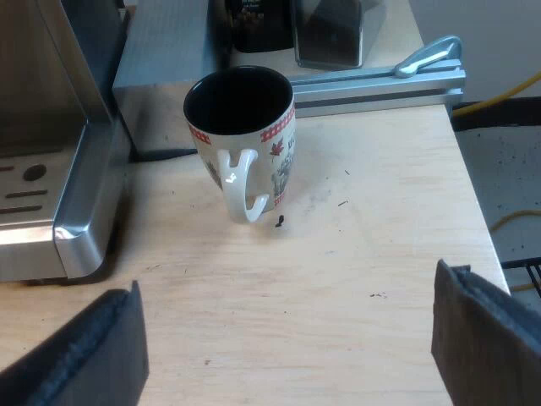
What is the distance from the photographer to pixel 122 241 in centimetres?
43.7

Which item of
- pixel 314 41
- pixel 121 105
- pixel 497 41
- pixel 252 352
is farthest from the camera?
pixel 497 41

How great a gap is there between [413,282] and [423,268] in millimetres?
15

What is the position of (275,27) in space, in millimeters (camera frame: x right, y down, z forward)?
(-2, -201, 564)

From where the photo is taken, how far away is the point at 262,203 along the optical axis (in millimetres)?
411

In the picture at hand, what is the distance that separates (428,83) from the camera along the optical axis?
49.1 centimetres

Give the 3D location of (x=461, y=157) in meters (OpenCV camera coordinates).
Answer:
(0.162, -0.048, 0.460)

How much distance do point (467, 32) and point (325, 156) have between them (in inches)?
39.22

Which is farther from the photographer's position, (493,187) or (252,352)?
(493,187)

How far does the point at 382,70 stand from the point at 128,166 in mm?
263

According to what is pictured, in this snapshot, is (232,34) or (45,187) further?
(232,34)

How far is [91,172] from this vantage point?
0.414 meters

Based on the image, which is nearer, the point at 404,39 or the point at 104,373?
the point at 104,373

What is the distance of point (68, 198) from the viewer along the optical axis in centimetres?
39.4

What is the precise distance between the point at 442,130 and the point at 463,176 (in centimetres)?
6.2

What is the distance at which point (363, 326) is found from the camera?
1.177 feet

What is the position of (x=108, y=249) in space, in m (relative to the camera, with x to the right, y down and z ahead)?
(-0.141, 0.031, 0.433)

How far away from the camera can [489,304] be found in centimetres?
8.7

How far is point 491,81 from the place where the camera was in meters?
1.396

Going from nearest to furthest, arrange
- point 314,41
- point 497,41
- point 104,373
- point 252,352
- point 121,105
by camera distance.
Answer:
point 104,373 < point 252,352 < point 121,105 < point 314,41 < point 497,41

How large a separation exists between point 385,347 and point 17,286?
0.290 meters

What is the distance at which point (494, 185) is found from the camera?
57.92 inches

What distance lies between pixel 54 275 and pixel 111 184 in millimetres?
84
